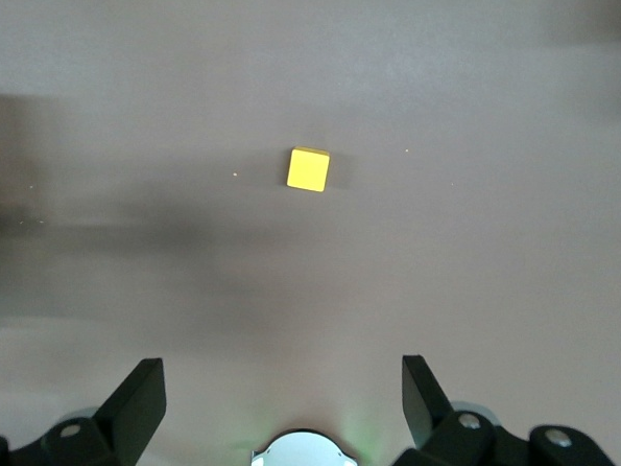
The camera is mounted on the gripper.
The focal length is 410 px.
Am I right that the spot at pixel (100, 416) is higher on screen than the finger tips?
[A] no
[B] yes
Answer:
A
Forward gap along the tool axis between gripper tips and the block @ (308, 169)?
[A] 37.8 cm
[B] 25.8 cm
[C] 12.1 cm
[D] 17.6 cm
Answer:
A
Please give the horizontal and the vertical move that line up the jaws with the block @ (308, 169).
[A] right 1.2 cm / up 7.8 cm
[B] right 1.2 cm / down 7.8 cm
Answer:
A
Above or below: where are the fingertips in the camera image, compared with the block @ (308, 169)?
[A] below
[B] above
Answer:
A
